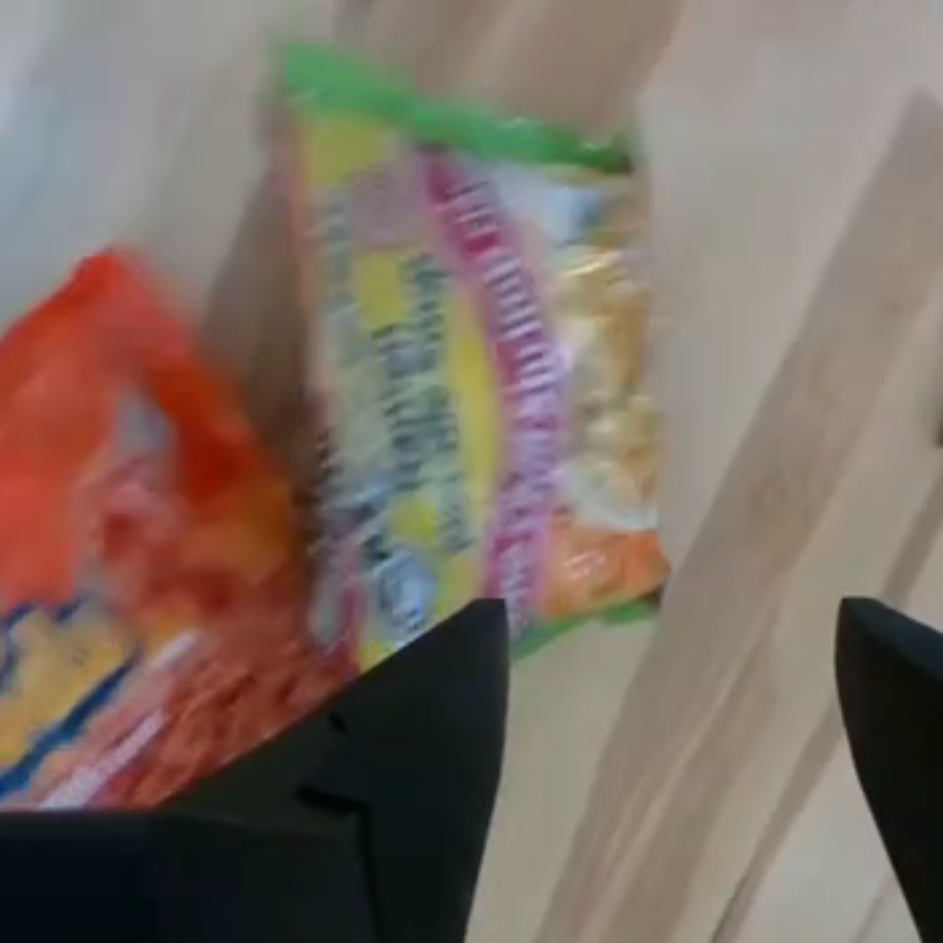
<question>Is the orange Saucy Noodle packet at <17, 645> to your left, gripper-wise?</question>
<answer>Yes</answer>
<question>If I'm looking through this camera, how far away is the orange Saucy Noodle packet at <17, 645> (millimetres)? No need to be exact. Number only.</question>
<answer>173</answer>
